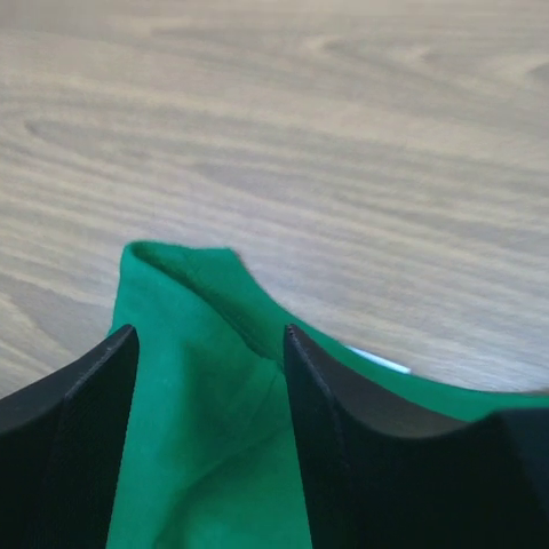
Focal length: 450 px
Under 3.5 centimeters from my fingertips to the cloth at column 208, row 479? no
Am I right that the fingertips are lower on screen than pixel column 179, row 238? yes
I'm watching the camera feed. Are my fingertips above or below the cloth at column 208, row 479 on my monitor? above
